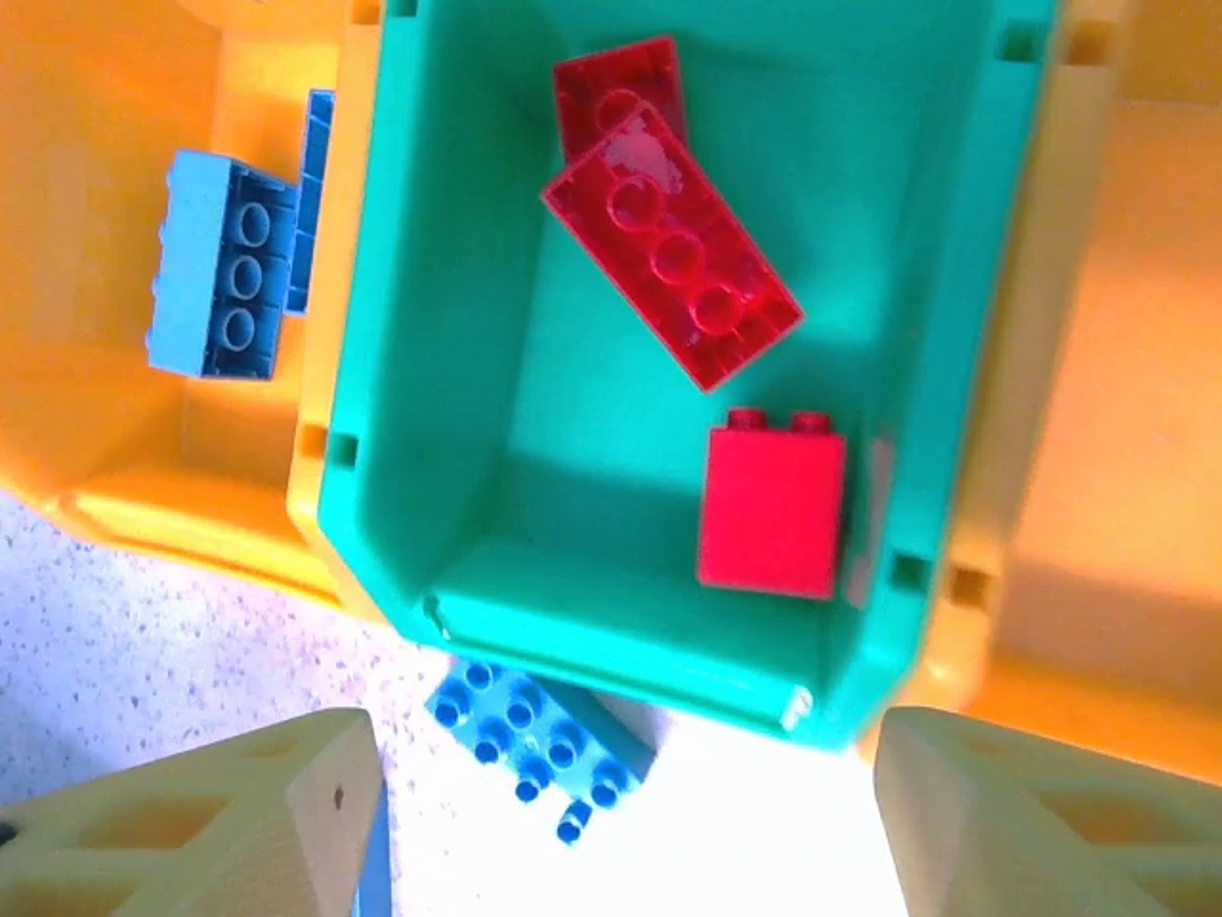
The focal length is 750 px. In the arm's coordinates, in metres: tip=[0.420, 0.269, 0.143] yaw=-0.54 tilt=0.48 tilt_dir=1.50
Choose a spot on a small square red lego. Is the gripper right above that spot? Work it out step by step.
Small square red lego: at (774, 482)
Where the gripper would land: (709, 597)
Offset right in the picture ≈ 0.015 m
Offset up in the picture ≈ 0.028 m
Picture right, in the arm's axes = (cos(yaw), sin(yaw)) = (cos(-0.54), sin(-0.54)) = (0.858, -0.514)
Picture up, in the arm's axes = (-sin(yaw), cos(yaw)) = (0.514, 0.858)
Move = offset right × picture right + offset up × picture up = 0.015 × (0.858, -0.514) + 0.028 × (0.514, 0.858) = (0.027, 0.016) m
Target = tip + move = (0.420, 0.269) + (0.027, 0.016) = (0.447, 0.285) m
Distance to move = √(0.027² + 0.016²) = 0.031 m
Lined up (within 0.02 m)? 0.031 ≥ 0.02, so no
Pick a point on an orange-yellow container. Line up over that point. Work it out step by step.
Orange-yellow container: at (138, 457)
Where the gripper would land: (709, 597)
Offset right in the picture ≈ -0.189 m
Offset up in the picture ≈ 0.034 m
Picture right, in the arm's axes = (cos(yaw), sin(yaw)) = (cos(-0.54), sin(-0.54)) = (0.858, -0.514)
Picture up, in the arm's axes = (-sin(yaw), cos(yaw)) = (0.514, 0.858)
Move = offset right × picture right + offset up × picture up = -0.189 × (0.858, -0.514) + 0.034 × (0.514, 0.858) = (-0.145, 0.126) m
Target = tip + move = (0.420, 0.269) + (-0.145, 0.126) = (0.275, 0.395) m
Distance to move = √((-0.145)² + 0.126²) = 0.192 m
Already lined up (within 0.02 m)? 0.192 ≥ 0.02, so no
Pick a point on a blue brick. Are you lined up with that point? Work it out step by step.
Blue brick: at (226, 230)
Where the gripper would land: (709, 597)
Offset right in the picture ≈ -0.142 m
Offset up in the picture ≈ 0.100 m
Picture right, in the arm's axes = (cos(yaw), sin(yaw)) = (cos(-0.54), sin(-0.54)) = (0.858, -0.514)
Picture up, in the arm's axes = (-sin(yaw), cos(yaw)) = (0.514, 0.858)
Move = offset right × picture right + offset up × picture up = -0.142 × (0.858, -0.514) + 0.100 × (0.514, 0.858) = (-0.070, 0.159) m
Target = tip + move = (0.420, 0.269) + (-0.070, 0.159) = (0.350, 0.428) m
Distance to move = √((-0.070)² + 0.159²) = 0.174 m
Lined up (within 0.02 m)? 0.174 ≥ 0.02, so no
